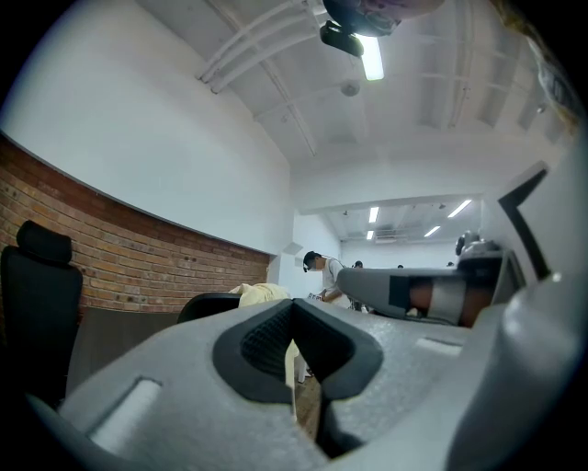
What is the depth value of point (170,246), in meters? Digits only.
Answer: 0.852
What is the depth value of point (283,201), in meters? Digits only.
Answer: 2.133
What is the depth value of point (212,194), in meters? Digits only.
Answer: 1.080
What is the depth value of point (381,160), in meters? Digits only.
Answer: 1.701
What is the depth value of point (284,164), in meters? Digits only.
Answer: 2.200
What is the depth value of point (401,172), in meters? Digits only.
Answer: 1.548
